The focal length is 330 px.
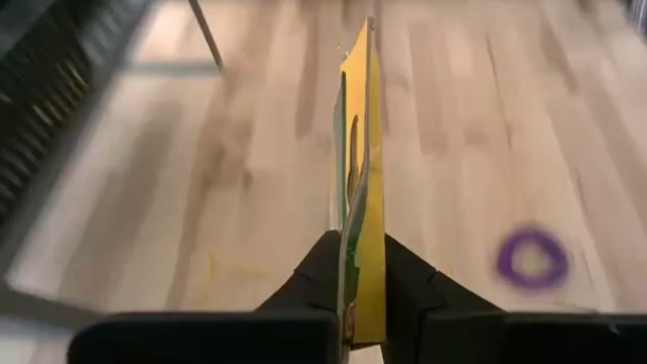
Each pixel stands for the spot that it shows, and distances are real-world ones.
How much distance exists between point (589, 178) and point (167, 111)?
44.1 cm

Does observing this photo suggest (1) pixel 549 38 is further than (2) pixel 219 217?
Yes

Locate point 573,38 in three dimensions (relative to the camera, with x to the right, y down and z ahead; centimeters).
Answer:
(30.0, -17.8, 39.3)

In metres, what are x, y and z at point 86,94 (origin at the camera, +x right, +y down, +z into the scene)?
(-0.291, -0.110, 0.393)

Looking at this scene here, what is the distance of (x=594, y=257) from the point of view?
263 millimetres

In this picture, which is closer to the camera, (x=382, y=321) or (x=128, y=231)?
(x=382, y=321)

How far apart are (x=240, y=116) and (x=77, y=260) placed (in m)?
0.206

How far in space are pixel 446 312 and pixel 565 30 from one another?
49.0 centimetres

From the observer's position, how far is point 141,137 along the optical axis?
360mm

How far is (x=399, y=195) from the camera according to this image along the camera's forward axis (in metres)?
0.303

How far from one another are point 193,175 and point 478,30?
15.15 inches

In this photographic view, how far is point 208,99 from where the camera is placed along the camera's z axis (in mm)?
382

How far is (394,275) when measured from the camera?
0.244 feet

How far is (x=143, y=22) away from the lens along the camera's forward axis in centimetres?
46.7

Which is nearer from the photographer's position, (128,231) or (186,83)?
(128,231)

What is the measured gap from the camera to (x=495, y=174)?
30.7 centimetres

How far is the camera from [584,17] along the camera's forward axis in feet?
1.348

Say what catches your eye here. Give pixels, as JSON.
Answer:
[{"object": "crayon box", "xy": [361, 173]}]
